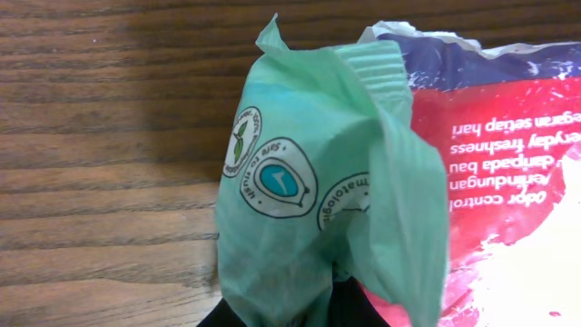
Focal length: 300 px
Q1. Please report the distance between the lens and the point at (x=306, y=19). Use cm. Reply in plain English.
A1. From where the picture was taken, the point at (x=306, y=19) is about 11.0 centimetres away.

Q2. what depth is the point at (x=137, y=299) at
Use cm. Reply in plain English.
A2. The range from the camera to the point at (x=137, y=299) is 12.7 centimetres.

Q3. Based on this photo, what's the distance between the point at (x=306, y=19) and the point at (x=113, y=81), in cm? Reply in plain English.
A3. From the point at (x=306, y=19) to the point at (x=113, y=81) it is 7.4 centimetres.

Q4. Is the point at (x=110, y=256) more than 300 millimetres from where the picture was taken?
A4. No.

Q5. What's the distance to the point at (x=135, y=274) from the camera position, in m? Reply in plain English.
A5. The z-distance from the camera to the point at (x=135, y=274) is 0.124 metres.

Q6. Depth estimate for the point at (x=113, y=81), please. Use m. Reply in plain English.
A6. Relative to the camera, the point at (x=113, y=81) sits at a depth of 0.105 metres.

